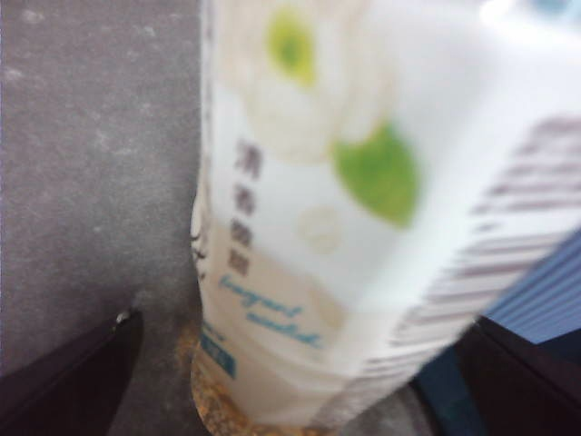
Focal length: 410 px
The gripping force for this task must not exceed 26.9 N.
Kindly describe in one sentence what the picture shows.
A bottle with a white label bearing Chinese characters, pale flowers and a green leaf is seen close up against a dark grey surface, with dark gripper fingers at the lower corners.
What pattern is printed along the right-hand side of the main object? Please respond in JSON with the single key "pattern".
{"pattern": "parallel dark stripes"}
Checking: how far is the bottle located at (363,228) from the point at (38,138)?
That's roughly 24.4 centimetres.
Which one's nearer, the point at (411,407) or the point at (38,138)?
The point at (411,407), by the look of it.
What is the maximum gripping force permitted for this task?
26.9 N
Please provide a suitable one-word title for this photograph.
Bottle
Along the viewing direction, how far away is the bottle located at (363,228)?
Estimated at 4.3 centimetres.
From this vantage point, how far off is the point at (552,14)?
Looks like 3.6 centimetres.
